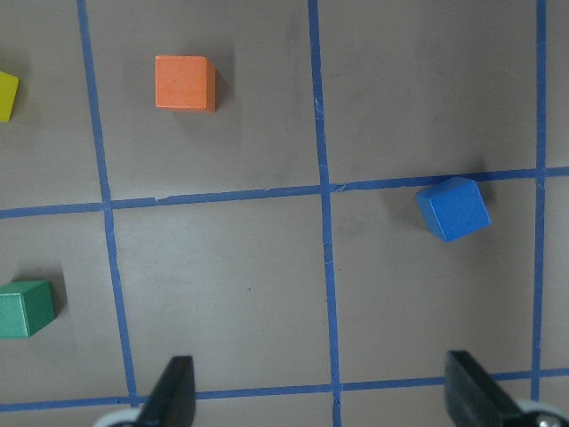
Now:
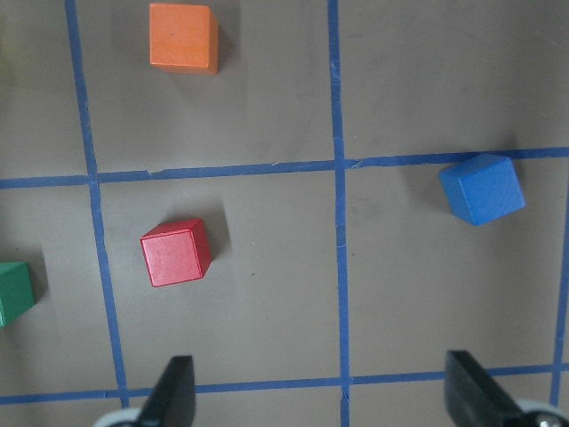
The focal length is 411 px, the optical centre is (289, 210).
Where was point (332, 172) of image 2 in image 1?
[319, 195]
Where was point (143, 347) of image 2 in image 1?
[151, 357]
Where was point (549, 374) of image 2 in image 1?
[529, 381]
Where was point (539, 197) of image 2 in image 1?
[508, 215]
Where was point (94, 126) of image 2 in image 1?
[108, 159]
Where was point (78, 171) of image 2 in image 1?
[94, 199]
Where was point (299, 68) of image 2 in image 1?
[286, 105]
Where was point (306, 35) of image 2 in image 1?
[292, 76]
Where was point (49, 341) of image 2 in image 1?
[67, 351]
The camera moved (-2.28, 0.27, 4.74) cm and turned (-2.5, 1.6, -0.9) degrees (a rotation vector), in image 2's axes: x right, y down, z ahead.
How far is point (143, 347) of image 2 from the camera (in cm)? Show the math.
Same point in image 1: (151, 357)
Lens distortion: small
Without the rotation = (151, 357) rotated by (2.5, -1.6, 0.9) degrees = (138, 336)
Parallax in y = 336 - 347 = -11 px
Pixels from centre = 336 - 210 = 126 px
Depth = (focal length * move down - pixels from centre * move ahead) / parallax = (411 * 0.27 - 126 * 4.74) / (-11) = (110.97 - 597.24) / (-11) = -486.27 / (-11) = 44.2 cm
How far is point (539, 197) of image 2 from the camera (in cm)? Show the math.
Same point in image 1: (508, 215)
Lens distortion: small
Without the rotation = (508, 215) rotated by (2.5, -1.6, 0.9) degrees = (494, 200)
Parallax in x = 494 - 539 = -45 px
Pixels from centre = 494 - 289 = 205 px
Depth = (focal length * move right - pixels from centre * move ahead) / parallax = (411 * (-2.28) - 205 * 4.74) / (-45) = (-937.08 - 971.7) / (-45) = -1908.78 / (-45) = 42.4 cm
